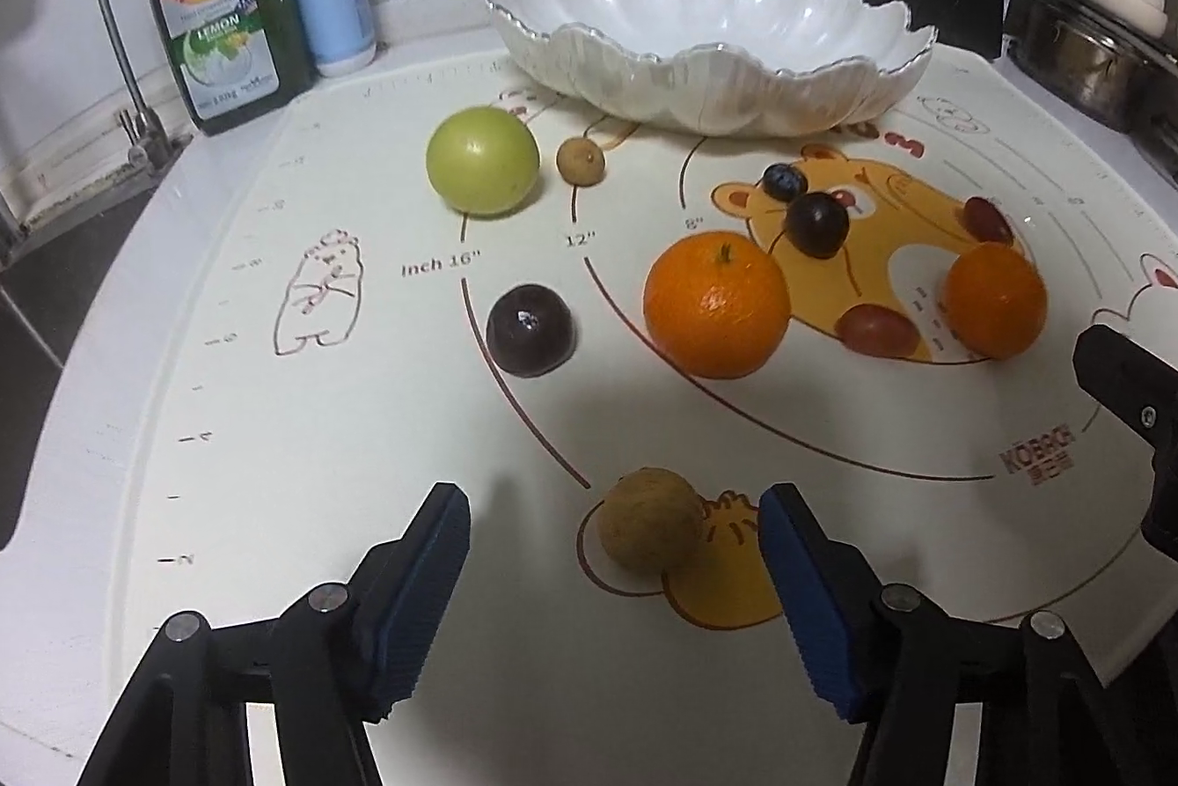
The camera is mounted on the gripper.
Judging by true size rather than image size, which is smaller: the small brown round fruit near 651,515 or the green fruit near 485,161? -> The small brown round fruit
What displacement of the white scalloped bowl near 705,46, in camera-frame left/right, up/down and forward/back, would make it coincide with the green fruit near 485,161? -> 8.8 cm left, 4.6 cm down, 1.3 cm forward
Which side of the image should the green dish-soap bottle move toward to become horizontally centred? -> Right
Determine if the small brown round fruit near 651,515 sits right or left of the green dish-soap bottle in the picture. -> Right
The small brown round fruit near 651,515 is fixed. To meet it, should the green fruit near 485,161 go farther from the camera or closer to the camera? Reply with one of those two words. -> Closer
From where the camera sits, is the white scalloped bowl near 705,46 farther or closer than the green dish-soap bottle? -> Closer
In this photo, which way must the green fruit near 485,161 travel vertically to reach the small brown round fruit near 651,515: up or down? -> Down
